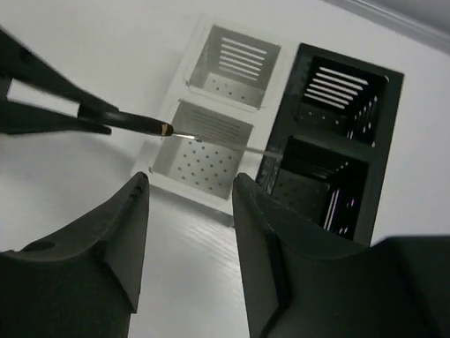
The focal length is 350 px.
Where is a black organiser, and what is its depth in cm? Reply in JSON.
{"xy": [336, 115], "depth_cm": 40.7}
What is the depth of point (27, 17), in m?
0.52
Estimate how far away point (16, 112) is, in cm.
19.8
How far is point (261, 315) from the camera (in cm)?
8.4
